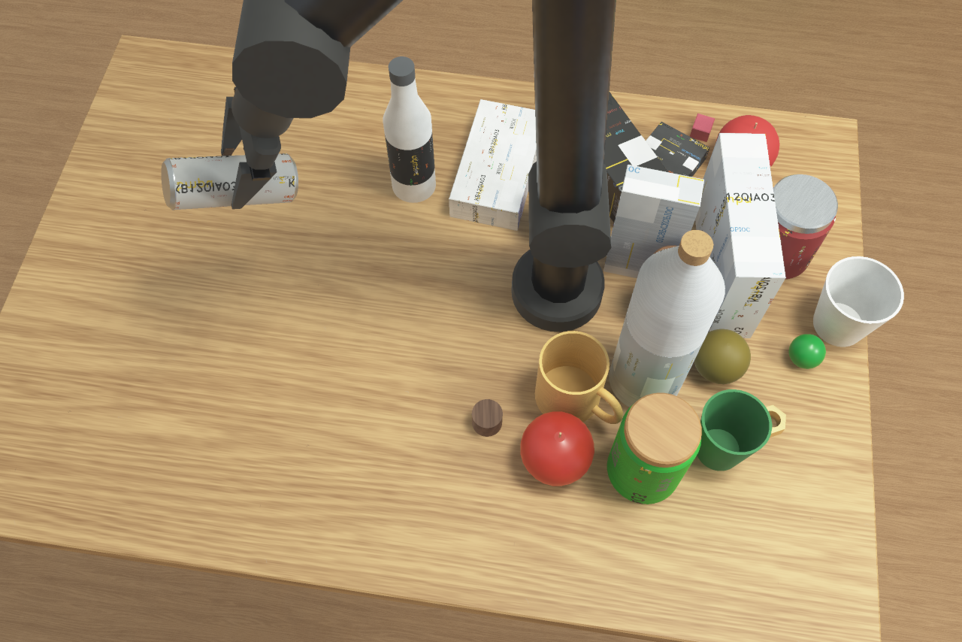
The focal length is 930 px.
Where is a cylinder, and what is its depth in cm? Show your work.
Position in the image: (487, 417)
Edge pixels: (487, 399), (487, 436)
Span in the image = 436 − 399 = 37 px
Actual span ≈ 4.3 cm
Depth = focal length × actual span ÷ span in the image = 930 × 4.3 ÷ 37 = 108.1 cm
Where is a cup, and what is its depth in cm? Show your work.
Position in the image: (733, 428)
Edge pixels: (731, 467), (739, 390)
Span in the image = √((739 − 731)² + (467 − 390)²) = 77 px
Actual span ≈ 8.6 cm
Depth = focal length × actual span ÷ span in the image = 930 × 8.6 ÷ 77 = 103.9 cm
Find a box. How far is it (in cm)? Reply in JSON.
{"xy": [495, 166], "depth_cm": 123.6}
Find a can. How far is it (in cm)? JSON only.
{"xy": [219, 182], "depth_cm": 95.8}
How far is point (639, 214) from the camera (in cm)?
108.3
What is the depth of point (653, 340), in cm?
96.4
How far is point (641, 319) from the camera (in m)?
0.952
